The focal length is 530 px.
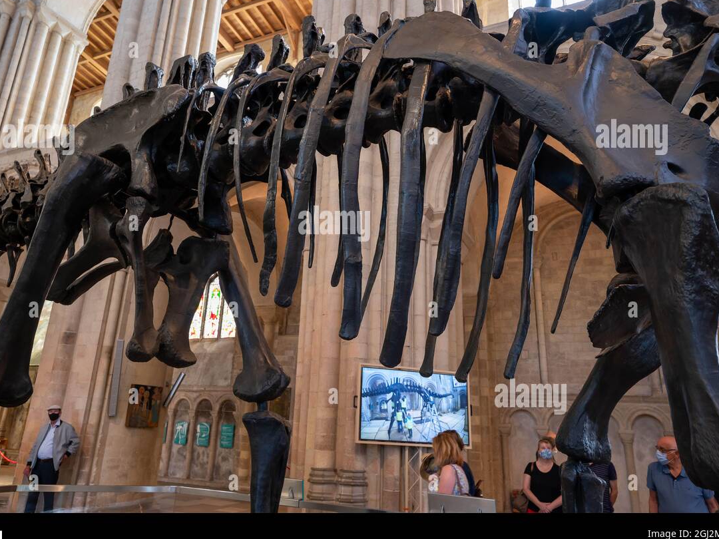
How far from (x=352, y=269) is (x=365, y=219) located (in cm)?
521

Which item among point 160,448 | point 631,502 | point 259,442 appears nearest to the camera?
point 259,442

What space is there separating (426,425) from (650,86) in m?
5.38

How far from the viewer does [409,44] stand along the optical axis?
2008 mm

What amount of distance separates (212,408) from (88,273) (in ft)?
51.4

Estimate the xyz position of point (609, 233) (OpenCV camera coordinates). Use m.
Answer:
(0.74, -0.11, 1.62)

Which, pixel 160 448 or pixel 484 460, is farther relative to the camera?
pixel 484 460

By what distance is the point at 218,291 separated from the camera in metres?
19.2

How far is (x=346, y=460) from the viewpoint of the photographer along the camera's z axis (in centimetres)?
672

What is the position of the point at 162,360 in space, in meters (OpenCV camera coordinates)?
(-1.12, 0.52, 3.00)

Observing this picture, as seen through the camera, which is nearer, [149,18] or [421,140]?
[421,140]

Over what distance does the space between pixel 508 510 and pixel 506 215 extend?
13.3 meters

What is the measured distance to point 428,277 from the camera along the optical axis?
7.55 meters

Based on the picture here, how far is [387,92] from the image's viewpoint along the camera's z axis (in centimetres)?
212

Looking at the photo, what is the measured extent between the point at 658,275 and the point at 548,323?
45.4ft

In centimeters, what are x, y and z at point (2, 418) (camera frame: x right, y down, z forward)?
(-1324, 551, 1928)

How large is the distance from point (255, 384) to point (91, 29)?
21624 millimetres

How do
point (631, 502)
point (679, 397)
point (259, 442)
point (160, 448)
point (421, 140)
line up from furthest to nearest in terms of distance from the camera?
point (631, 502)
point (160, 448)
point (259, 442)
point (421, 140)
point (679, 397)

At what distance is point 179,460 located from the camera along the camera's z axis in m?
18.1

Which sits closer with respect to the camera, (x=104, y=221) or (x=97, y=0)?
(x=104, y=221)

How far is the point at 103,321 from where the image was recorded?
9312mm

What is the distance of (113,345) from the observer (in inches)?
365

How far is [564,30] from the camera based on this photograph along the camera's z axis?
196cm
